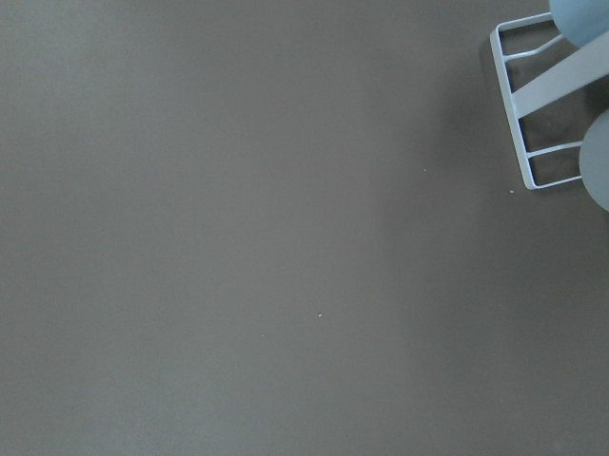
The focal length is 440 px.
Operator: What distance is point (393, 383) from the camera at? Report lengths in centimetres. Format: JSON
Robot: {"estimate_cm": 36.3}
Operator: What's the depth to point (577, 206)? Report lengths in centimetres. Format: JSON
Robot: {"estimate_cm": 35.2}
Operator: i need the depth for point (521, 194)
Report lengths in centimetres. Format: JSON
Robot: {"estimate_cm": 35.4}
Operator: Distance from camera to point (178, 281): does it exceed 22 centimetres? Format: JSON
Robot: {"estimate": true}
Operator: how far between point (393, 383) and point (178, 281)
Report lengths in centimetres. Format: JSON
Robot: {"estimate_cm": 19.7}
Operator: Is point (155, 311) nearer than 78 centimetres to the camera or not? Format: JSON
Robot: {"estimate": true}
